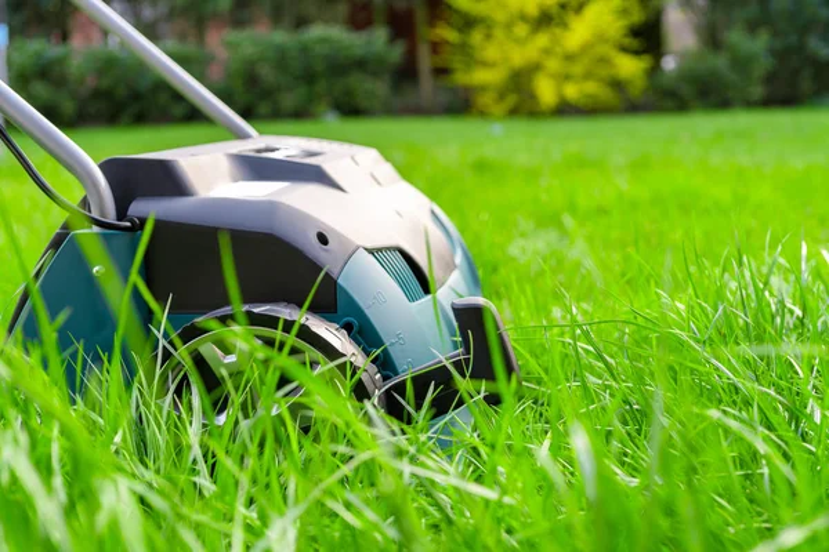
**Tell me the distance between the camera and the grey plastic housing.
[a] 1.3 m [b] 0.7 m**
[a]

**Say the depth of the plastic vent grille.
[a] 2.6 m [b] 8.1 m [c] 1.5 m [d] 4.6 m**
[c]

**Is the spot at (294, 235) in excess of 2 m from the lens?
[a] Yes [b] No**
[b]

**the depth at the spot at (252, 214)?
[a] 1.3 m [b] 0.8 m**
[a]

